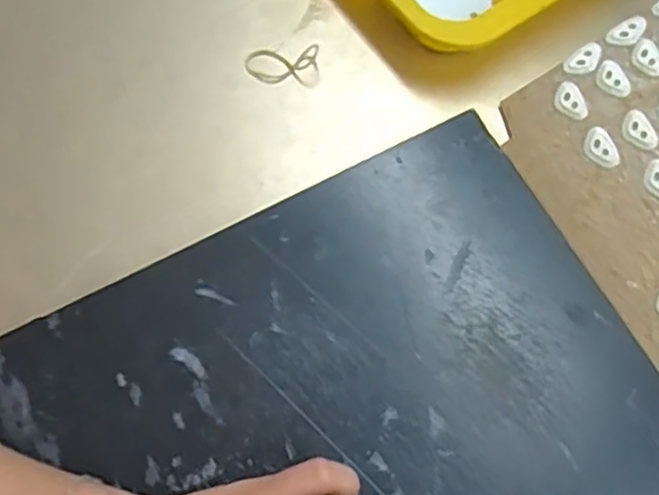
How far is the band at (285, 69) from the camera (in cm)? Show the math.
Endpoints: (244, 66), (318, 65)
Physical size ≈ 4.7 cm
Apparent size = √((318 − 244)² + (66 − 65)²) = 74 px
Focal length ≈ 710 px
Distance = focal length × physical size / apparent size = 710 × 4.7 / 74 = 45.1 cm
